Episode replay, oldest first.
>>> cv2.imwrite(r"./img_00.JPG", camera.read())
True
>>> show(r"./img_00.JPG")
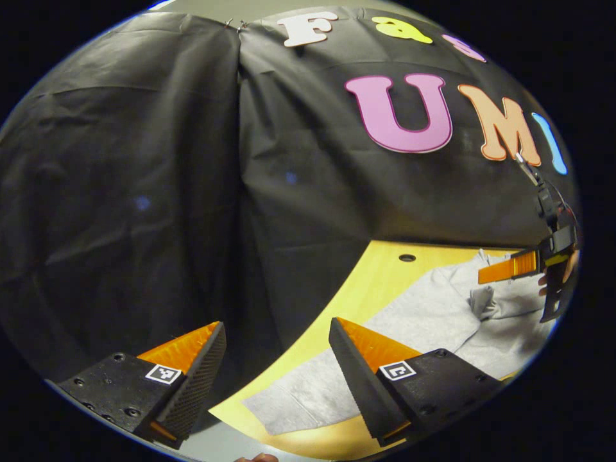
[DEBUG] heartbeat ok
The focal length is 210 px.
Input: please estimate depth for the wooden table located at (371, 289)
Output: 45.0 centimeters
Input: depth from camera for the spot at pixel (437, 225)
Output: 59.2 centimeters
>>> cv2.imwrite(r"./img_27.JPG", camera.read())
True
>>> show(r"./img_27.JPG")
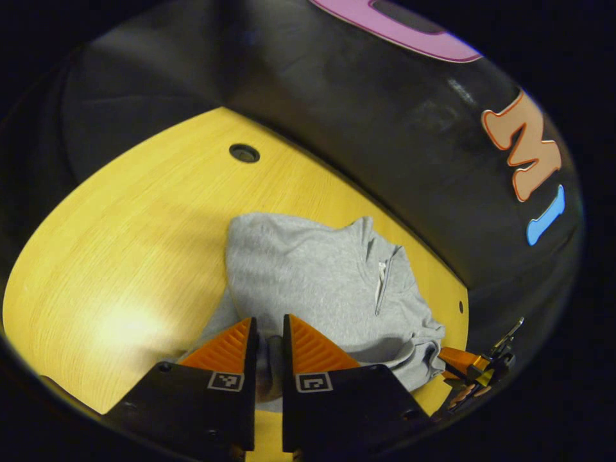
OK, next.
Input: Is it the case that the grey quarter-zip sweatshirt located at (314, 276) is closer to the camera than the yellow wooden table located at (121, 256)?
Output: no
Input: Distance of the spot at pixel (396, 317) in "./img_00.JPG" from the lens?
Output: 32.9 centimeters
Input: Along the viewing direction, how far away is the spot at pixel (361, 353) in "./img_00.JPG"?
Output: 9.4 centimeters
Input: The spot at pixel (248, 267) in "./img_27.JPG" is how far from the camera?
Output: 20.4 centimeters
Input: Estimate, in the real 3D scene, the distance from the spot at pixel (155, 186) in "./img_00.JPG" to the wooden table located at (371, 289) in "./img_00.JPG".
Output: 53.9 centimeters
